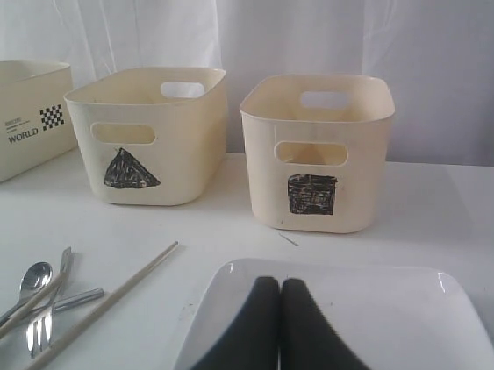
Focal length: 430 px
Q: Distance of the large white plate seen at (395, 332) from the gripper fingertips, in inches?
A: 11.4 inches
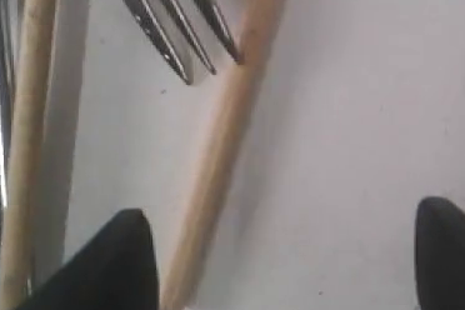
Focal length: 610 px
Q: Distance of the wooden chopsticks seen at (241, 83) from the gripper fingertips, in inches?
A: 2.5 inches
